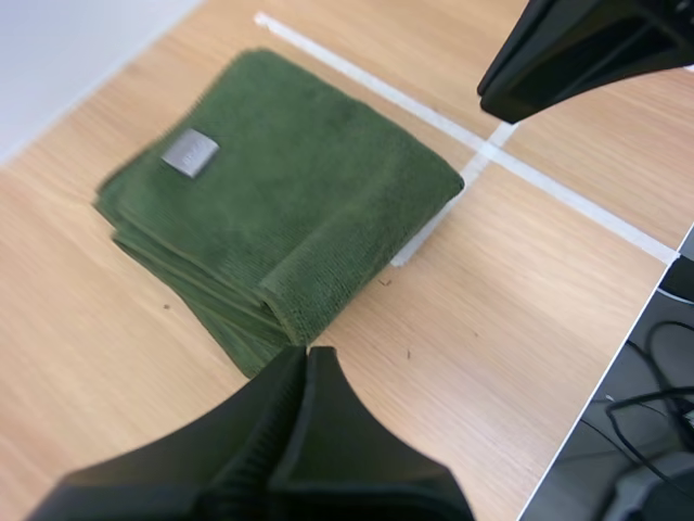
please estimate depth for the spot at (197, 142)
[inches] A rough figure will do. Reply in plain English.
About 11 inches from the camera.
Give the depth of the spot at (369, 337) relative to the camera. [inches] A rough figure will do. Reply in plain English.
About 11 inches from the camera.
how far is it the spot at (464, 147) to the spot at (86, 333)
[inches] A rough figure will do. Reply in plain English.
About 12 inches.
